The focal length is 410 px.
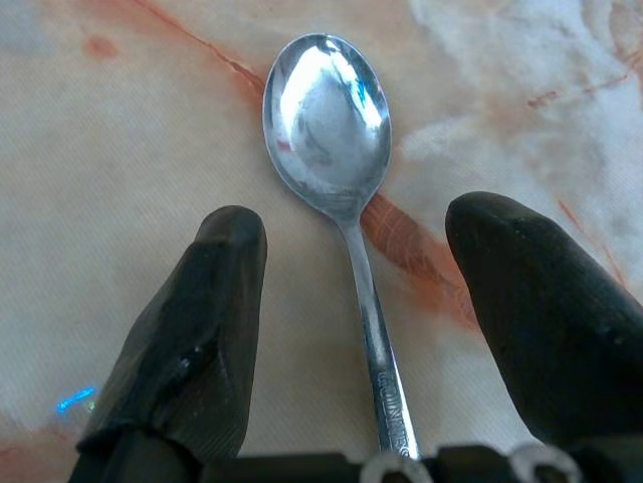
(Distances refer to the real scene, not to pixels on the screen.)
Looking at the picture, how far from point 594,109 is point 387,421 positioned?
0.13 metres

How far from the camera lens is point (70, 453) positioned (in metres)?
0.10

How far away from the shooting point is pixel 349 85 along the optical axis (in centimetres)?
12.0

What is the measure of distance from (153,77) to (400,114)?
9.0cm

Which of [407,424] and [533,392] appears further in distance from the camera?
[407,424]

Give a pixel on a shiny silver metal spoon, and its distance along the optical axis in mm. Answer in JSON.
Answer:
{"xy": [342, 191], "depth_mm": 124}

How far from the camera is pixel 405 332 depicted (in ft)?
0.37

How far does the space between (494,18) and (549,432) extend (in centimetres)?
15.8

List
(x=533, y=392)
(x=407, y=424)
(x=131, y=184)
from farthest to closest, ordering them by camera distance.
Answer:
(x=131, y=184) > (x=407, y=424) > (x=533, y=392)

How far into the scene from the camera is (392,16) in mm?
163

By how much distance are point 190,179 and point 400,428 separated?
95 millimetres

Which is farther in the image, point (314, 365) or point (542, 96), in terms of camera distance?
point (542, 96)

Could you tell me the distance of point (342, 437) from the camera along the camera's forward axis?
10.3cm

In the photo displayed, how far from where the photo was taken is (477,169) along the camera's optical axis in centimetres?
13.6

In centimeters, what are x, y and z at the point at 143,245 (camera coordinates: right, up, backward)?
(-5.3, -0.2, -12.1)

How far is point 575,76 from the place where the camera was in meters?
0.15

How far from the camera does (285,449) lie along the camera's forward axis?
0.10 metres

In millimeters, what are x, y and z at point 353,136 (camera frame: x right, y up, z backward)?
(10, 31, -122)
